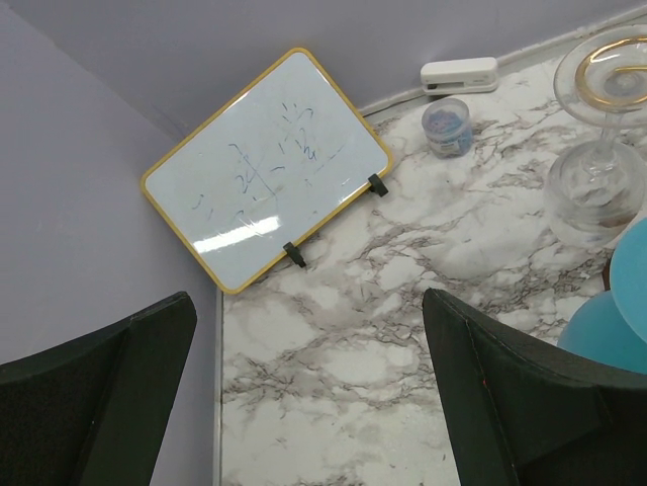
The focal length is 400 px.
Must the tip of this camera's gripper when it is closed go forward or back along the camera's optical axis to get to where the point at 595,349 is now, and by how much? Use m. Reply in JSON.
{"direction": "forward", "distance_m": 0.088}

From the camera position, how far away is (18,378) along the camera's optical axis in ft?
0.232

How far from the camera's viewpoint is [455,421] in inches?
4.55

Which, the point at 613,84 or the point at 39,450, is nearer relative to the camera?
the point at 39,450

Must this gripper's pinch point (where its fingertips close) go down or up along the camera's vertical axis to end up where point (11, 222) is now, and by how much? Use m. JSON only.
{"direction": "up", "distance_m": 0.044}

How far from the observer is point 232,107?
54.2 cm

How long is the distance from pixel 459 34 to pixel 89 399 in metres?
0.610

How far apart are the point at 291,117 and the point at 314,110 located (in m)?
0.033

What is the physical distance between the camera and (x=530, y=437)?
7.4cm

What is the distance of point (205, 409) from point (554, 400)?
555 mm

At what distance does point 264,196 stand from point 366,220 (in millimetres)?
144

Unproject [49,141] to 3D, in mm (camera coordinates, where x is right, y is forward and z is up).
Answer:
(-311, 439, 120)

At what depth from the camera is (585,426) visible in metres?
0.058

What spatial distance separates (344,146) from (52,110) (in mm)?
353

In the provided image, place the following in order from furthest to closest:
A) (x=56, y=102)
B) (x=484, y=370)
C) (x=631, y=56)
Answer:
(x=56, y=102) → (x=631, y=56) → (x=484, y=370)

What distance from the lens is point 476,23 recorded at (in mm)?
530

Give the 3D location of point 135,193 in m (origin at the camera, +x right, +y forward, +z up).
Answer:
(-0.264, 0.543, 0.075)

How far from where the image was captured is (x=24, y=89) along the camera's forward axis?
429mm

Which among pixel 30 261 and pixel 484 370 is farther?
pixel 30 261

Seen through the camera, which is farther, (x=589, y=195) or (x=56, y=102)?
(x=56, y=102)

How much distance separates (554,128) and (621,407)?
0.537m

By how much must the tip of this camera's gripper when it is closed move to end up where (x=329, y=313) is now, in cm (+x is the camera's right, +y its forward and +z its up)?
(1.0, 36.9, -6.6)

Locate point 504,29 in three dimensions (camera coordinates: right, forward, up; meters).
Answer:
(0.246, 0.542, 0.302)

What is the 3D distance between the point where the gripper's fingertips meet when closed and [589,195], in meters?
0.259

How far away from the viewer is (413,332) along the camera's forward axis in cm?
46.5

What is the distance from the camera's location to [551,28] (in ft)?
1.791

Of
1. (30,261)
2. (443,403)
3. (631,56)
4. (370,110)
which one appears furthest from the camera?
(370,110)
